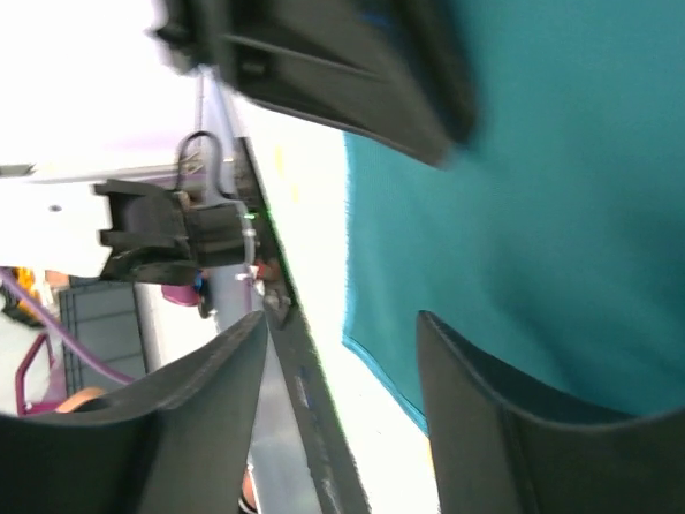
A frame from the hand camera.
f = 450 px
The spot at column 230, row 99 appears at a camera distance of 49.6 cm.
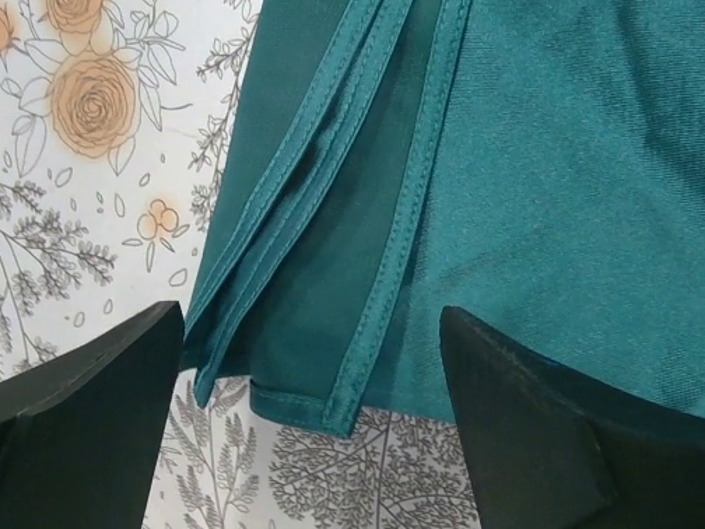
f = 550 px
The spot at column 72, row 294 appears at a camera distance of 21.2 cm.
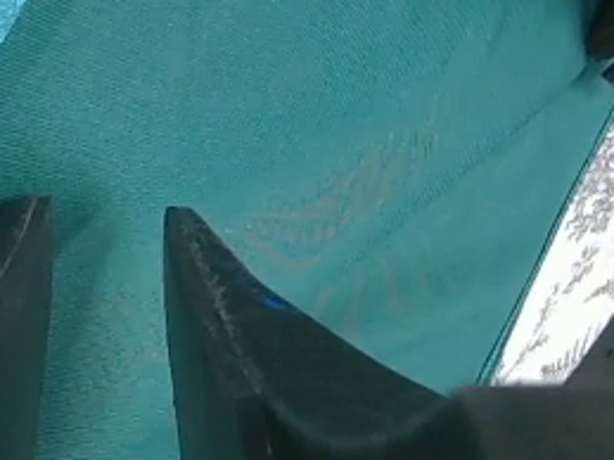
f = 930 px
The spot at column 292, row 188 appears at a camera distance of 19.6 cm.
